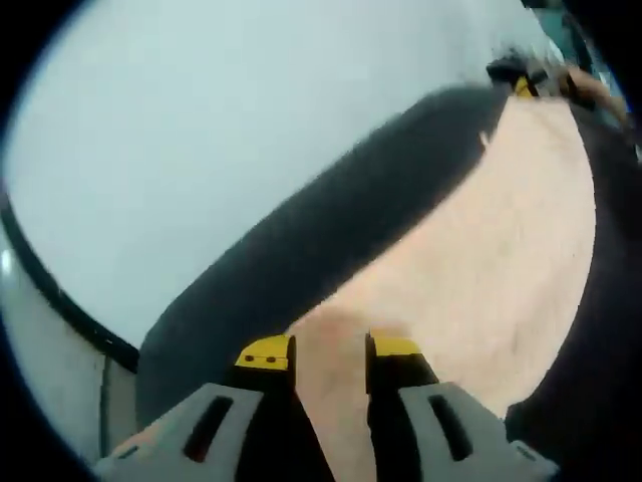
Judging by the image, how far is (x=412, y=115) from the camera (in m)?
0.445

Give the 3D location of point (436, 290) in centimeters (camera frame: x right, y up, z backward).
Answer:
(9.0, -3.9, -15.1)

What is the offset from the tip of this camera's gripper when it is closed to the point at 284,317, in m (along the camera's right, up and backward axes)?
(-0.041, -0.030, -0.087)

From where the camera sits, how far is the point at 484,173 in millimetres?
204

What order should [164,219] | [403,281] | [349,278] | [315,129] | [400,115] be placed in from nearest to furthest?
[403,281], [349,278], [164,219], [315,129], [400,115]

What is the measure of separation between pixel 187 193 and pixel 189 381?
31.9 cm

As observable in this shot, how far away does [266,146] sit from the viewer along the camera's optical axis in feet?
1.229

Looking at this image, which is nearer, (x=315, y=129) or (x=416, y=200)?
(x=416, y=200)

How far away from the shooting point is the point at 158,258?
0.338m

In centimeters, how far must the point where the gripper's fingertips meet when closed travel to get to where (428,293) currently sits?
9.1

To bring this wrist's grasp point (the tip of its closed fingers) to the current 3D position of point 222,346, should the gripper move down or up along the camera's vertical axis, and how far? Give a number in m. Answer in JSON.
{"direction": "down", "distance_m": 0.082}

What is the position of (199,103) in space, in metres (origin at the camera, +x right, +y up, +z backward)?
(-0.227, 0.247, -0.272)

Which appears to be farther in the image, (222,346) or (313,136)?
(313,136)

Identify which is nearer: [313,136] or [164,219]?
[164,219]

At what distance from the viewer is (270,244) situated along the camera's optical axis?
1.091 feet

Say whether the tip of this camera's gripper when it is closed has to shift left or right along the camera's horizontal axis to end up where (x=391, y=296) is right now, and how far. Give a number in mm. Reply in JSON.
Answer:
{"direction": "right", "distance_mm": 59}

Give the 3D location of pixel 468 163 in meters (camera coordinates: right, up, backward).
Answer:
(0.198, 0.108, -0.229)

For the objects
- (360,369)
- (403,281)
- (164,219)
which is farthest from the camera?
(164,219)

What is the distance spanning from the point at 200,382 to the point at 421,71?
91.6 cm

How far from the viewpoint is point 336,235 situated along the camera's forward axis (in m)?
0.266

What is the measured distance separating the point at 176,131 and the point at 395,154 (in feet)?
1.308

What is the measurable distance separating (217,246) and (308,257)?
0.245 m

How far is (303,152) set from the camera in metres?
0.419

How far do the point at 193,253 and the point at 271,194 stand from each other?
20.7cm

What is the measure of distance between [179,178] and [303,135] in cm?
26.4

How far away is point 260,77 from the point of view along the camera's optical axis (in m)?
0.305

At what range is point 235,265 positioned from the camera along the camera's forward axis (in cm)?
34.4
